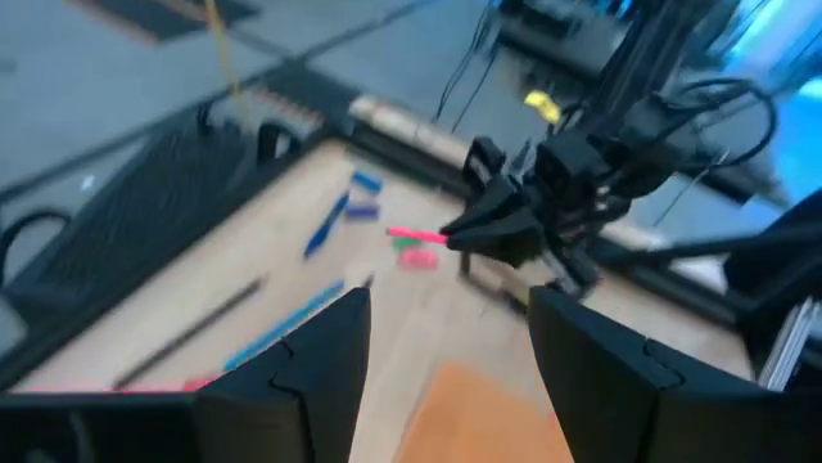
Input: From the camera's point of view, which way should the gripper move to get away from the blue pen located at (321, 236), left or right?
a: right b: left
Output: a
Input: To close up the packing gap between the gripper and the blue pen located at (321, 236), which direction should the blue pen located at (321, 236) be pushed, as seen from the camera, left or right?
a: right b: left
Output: a
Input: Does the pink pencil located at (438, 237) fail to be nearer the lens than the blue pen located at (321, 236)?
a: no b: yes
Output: a
